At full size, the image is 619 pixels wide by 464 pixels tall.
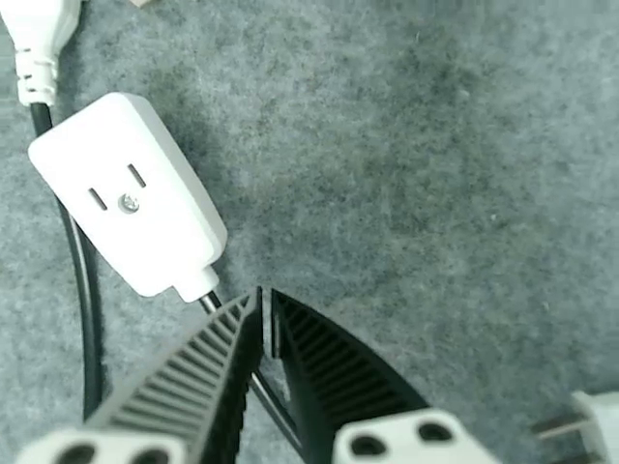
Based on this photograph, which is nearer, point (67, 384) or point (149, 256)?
point (149, 256)

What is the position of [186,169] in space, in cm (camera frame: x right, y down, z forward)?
(-3.4, -1.7, 12.1)

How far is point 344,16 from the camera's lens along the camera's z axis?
0.129 m

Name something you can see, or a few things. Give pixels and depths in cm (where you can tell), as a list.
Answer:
- black cord [276, 411]
- white outlet socket [127, 193]: 11.2 cm

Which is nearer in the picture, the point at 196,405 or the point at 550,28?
the point at 196,405

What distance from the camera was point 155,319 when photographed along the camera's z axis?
0.452ft

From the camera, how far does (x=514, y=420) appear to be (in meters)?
0.134

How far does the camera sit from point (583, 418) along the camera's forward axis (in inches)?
5.03

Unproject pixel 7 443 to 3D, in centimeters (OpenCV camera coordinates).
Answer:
(-10.0, 7.0, 14.3)

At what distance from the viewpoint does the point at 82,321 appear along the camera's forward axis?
5.38 inches

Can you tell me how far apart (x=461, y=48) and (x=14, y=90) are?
136 millimetres

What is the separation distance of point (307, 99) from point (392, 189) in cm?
3.7

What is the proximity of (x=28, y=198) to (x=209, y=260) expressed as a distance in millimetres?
66

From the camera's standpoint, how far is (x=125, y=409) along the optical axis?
3.20 inches

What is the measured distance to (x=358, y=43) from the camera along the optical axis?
5.09 inches

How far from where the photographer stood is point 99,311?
13.8cm
